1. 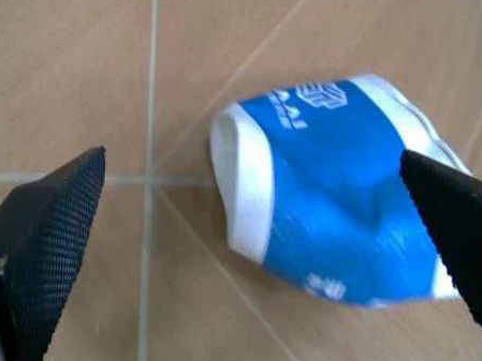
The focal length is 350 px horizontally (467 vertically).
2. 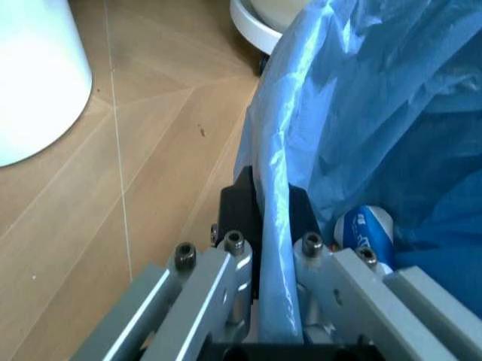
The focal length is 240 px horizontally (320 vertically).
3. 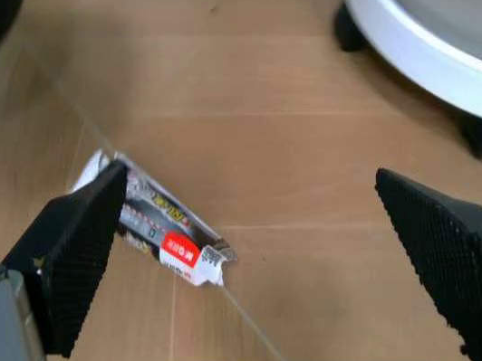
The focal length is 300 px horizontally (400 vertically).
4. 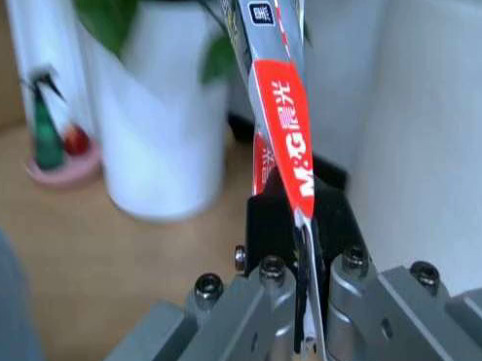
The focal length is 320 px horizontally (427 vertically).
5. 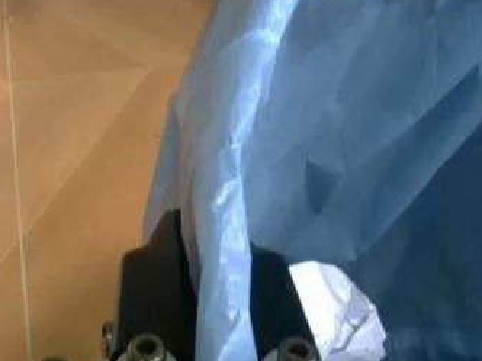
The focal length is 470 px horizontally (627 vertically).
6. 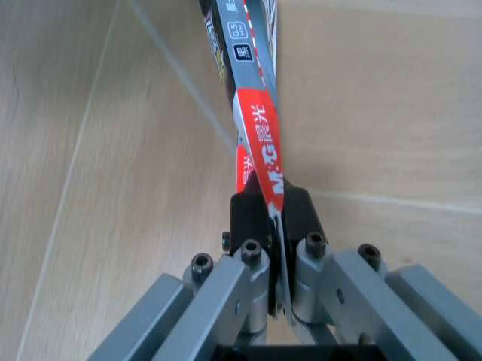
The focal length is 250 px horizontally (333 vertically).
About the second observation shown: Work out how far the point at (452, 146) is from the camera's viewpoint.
0.182 metres.
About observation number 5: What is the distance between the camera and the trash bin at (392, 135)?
0.211 metres from the camera.
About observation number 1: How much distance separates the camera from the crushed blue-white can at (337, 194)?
It's roughly 0.162 metres from the lens.
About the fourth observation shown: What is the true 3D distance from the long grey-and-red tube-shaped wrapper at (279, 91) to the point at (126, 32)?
approx 0.508 metres
